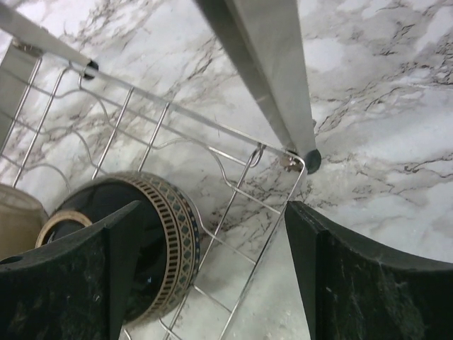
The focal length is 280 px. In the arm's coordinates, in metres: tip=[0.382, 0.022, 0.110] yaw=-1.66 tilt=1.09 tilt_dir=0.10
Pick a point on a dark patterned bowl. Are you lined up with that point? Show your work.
Dark patterned bowl: at (168, 258)
Going straight down, the gripper lands at: (256, 211)
Offset right in the image ≈ -0.035 m
Offset up in the image ≈ -0.030 m
Image right, in the arm's axes = (cos(yaw), sin(yaw)) = (cos(-1.66), sin(-1.66)) = (-0.089, -0.996)
Image up, in the arm's axes = (-sin(yaw), cos(yaw)) = (0.996, -0.089)
Move = offset right × image right + offset up × image up = -0.035 × (-0.089, -0.996) + (-0.030) × (0.996, -0.089) = (-0.027, 0.038) m
Target = tip + move = (0.382, 0.022) + (-0.027, 0.038) = (0.355, 0.060) m
Distance to move = √((-0.027)² + 0.038²) = 0.047 m
Lined up (within 0.02 m)? 0.047 ≥ 0.02, so no
